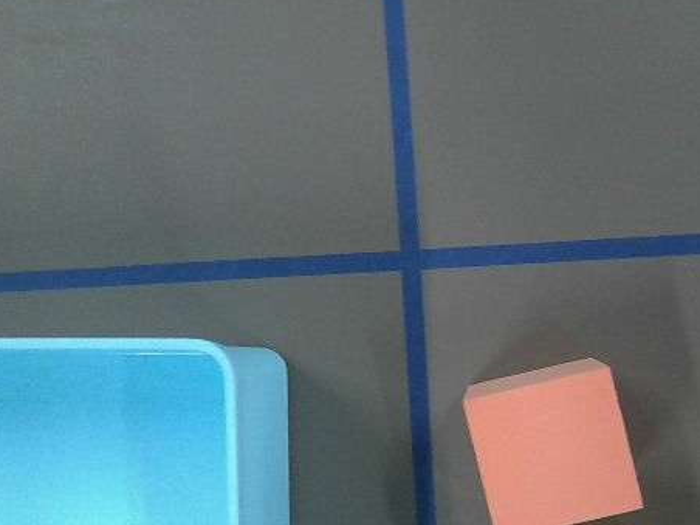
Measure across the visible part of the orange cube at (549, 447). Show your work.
True size: about 6.2 cm
Edge pixels: (478, 464), (625, 430)
Apparent size = sqrt((625 - 478)^2 + (464 - 430)^2) = 151 px
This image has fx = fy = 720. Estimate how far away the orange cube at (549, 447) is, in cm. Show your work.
Depth = focal length * true size / apparent size = 720 * 6.2 / 151 = 29.6 cm
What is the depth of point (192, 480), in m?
0.371
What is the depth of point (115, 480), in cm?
37.4
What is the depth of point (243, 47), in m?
0.362
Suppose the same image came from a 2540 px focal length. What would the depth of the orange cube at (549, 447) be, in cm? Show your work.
Depth = focal length * true size / apparent size = 2540 * 6.2 / 151 = 104.3 cm
